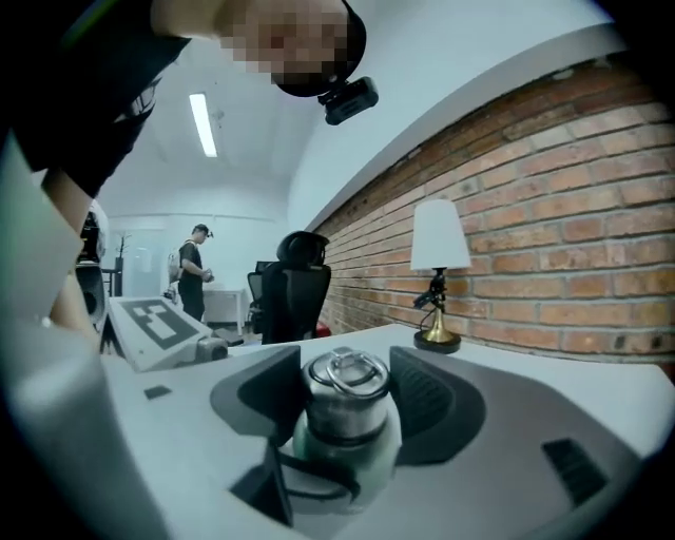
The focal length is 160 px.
Out of point (330, 401) and point (267, 238), closest to the camera is point (330, 401).
Relative to the camera, point (359, 161) sits at a depth of 0.67 meters.
Measured from the camera, point (235, 141) is 2.01 meters away.
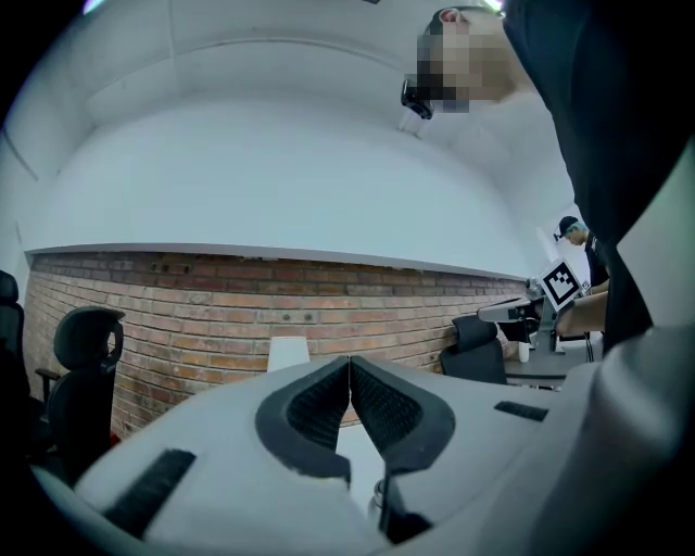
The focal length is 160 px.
Out of point (472, 235) and point (225, 146), closest to the camera is point (225, 146).
Relative to the camera, point (431, 287) sits at a depth of 0.88 meters.
Measured from the camera, point (460, 213) is 0.97 meters away.
